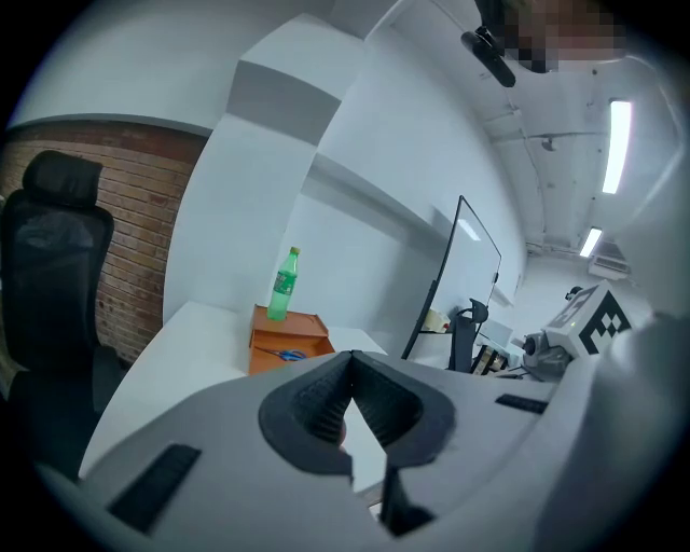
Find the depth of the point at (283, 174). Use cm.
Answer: approx. 52.4 cm
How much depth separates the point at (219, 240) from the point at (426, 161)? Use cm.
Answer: approx. 35.8 cm
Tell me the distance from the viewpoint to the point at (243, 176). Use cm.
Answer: approx. 46.8 cm
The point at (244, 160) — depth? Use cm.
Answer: approx. 45.3 cm
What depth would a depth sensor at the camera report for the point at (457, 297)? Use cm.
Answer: approx. 103.2 cm
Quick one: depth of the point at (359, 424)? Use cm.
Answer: approx. 28.2 cm
